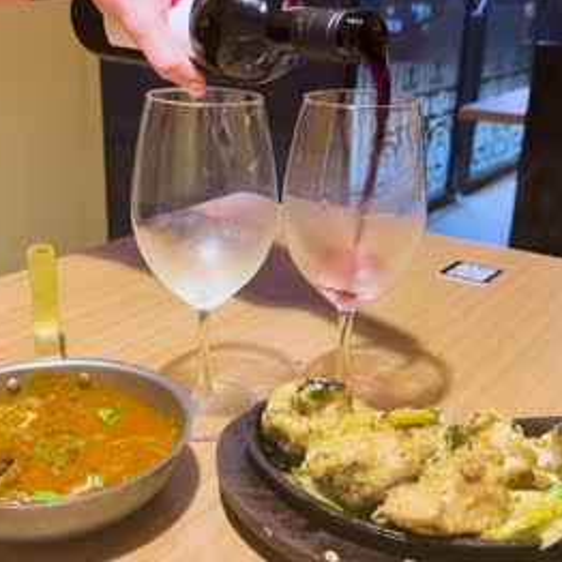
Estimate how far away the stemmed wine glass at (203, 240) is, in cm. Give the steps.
Edges: (206, 89), (203, 437)
Actual span ~ 26.3 cm
Apparent span = sqrt((206 - 203)**2 + (437 - 89)**2) = 348 px
Focal length ~ 840 px
Depth = focal length * actual span / apparent span = 840 * 26.3 / 348 = 63.5 cm
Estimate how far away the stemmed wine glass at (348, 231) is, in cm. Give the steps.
Edges: (350, 89), (365, 400)
Actual span ~ 23.8 cm
Apparent span = sqrt((365 - 350)**2 + (400 - 89)**2) = 311 px
Depth = focal length * actual span / apparent span = 840 * 23.8 / 311 = 64.3 cm
